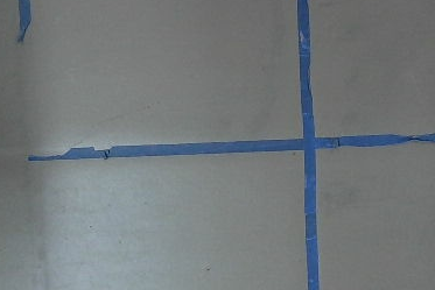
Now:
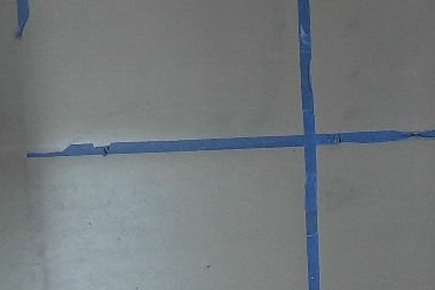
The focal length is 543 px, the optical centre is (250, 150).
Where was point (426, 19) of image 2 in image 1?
[424, 23]
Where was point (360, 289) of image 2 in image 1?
out of view
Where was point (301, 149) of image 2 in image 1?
[301, 153]
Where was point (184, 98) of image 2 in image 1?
[185, 102]
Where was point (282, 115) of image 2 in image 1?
[282, 119]
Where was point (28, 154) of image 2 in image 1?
[29, 157]
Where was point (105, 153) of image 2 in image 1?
[106, 156]
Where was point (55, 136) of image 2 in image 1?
[56, 140]
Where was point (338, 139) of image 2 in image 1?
[337, 142]
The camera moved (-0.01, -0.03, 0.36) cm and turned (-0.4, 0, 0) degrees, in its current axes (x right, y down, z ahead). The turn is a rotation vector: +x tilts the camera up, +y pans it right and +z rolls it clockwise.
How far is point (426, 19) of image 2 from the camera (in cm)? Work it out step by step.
Same point in image 1: (424, 23)
Lens distortion: small
Corrected for the turn = (424, 23) rotated by (0.4, 0, 0) degrees = (424, 19)
Disparity in x = 424 - 426 = -2 px, too small to triangulate
Depth ~ 46.6 cm
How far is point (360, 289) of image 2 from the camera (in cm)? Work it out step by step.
Same point in image 1: out of view, so can't triangulate
Depth ~ 48.3 cm
